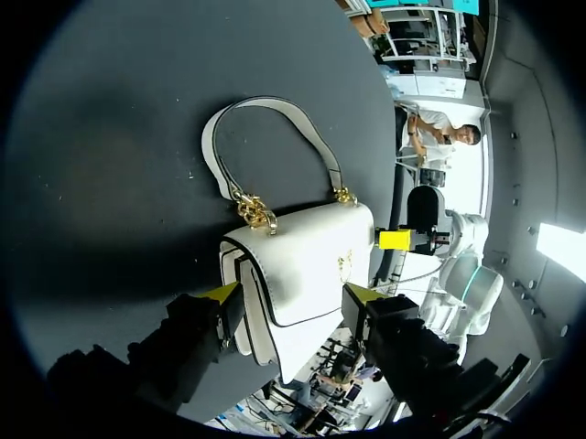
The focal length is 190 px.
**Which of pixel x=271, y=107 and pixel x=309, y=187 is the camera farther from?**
pixel x=309, y=187

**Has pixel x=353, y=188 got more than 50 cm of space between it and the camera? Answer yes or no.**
no

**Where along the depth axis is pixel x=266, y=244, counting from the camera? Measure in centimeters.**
11.7 cm

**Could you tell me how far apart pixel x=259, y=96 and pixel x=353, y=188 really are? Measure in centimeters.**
23.8 cm

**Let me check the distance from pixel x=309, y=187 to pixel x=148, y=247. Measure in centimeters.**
16.7 cm

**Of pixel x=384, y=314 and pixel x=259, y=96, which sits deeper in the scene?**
pixel x=259, y=96

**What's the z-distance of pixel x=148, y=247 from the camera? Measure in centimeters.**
9.0 cm

